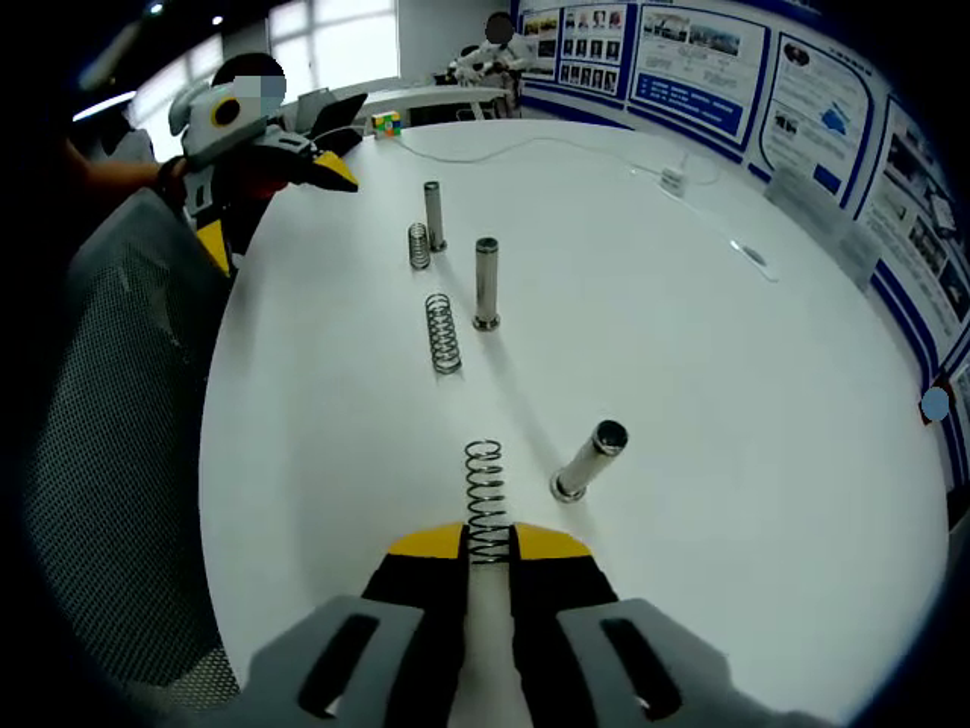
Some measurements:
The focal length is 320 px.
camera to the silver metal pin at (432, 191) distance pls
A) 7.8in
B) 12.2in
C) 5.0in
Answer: A) 7.8in
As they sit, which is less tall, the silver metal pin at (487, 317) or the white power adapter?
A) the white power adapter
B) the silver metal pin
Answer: A) the white power adapter
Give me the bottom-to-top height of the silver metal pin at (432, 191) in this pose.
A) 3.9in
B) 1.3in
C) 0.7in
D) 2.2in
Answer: D) 2.2in
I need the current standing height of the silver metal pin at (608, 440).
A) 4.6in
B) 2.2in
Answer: B) 2.2in
